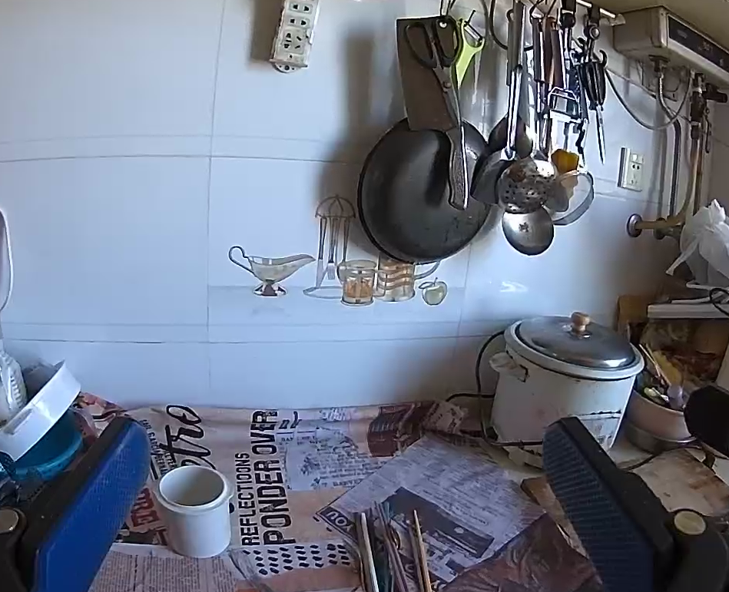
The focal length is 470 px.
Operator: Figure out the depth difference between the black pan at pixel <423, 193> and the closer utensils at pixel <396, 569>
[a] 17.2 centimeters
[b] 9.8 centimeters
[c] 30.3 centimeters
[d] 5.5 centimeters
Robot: a
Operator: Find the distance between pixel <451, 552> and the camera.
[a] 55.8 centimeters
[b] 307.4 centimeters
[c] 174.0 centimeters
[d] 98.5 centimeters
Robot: a
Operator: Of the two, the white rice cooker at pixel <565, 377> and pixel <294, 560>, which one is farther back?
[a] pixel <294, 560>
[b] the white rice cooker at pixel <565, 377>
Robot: b
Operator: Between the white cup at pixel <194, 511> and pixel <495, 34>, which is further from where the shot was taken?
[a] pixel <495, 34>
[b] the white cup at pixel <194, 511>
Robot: a
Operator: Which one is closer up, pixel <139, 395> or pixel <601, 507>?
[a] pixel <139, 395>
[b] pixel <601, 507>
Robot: b
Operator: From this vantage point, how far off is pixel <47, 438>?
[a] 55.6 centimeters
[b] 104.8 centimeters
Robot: a
